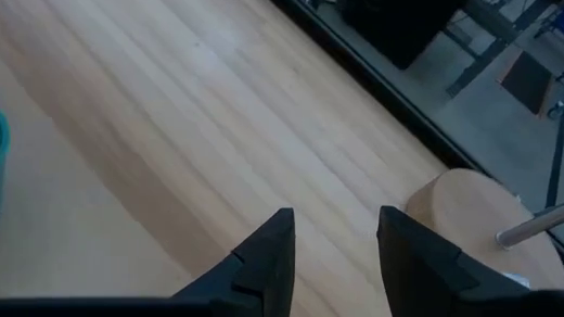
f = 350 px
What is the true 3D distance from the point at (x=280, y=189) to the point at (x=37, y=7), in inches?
8.7 inches.
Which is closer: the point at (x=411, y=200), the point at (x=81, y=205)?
The point at (x=81, y=205).
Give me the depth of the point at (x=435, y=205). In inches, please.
10.6 inches.
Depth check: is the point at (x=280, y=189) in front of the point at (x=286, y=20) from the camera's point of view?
Yes.
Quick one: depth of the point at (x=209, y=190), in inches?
9.2 inches.
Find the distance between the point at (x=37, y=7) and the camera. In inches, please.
10.4 inches.
